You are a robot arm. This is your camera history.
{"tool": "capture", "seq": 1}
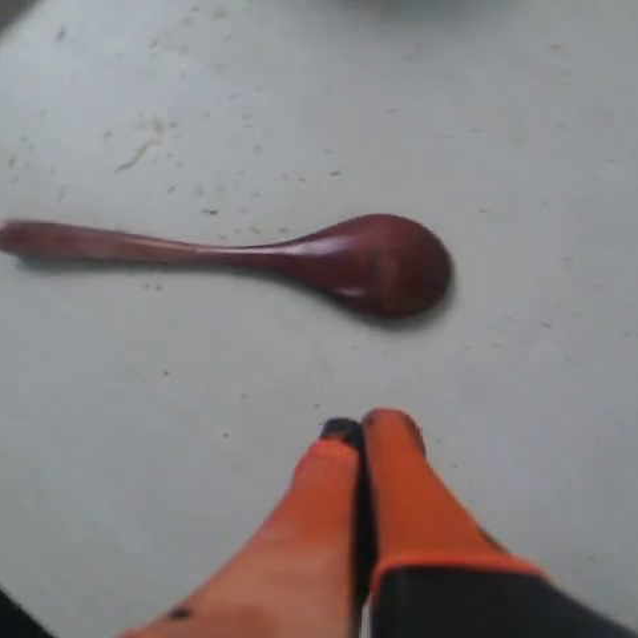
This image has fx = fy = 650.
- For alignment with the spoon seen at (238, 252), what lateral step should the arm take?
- Left 0.047 m.
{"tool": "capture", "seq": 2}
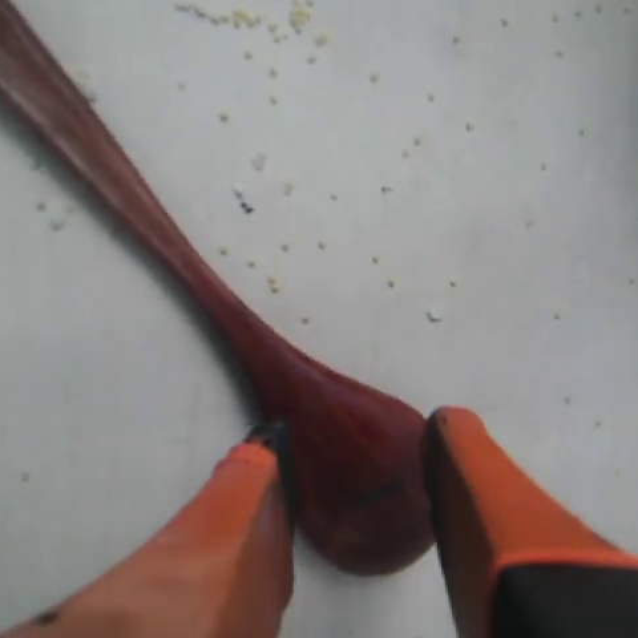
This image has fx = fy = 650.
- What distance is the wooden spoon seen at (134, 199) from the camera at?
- 0.131 m.
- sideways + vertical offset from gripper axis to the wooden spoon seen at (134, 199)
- Left 0.045 m; up 0.045 m.
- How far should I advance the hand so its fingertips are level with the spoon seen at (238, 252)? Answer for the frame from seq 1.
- 0.148 m.
